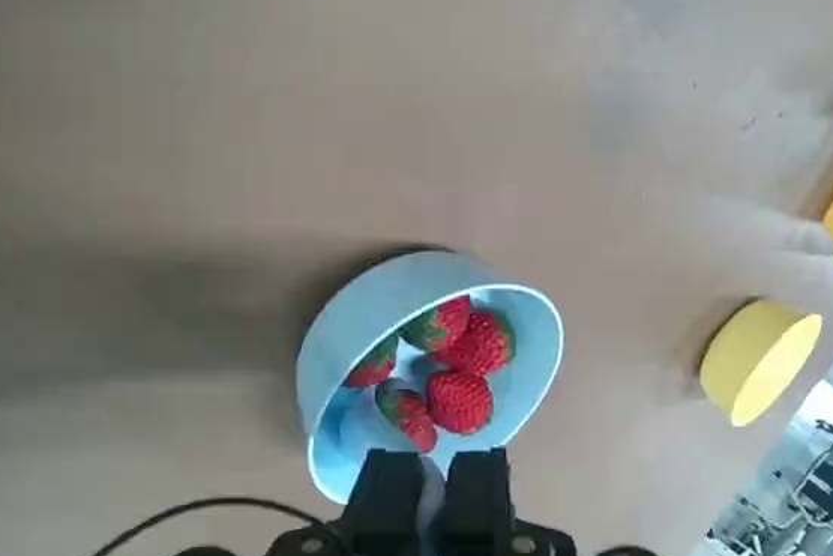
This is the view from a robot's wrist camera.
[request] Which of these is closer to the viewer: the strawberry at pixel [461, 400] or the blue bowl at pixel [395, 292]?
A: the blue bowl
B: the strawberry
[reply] A
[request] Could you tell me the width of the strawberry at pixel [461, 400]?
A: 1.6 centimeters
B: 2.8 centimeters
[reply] B
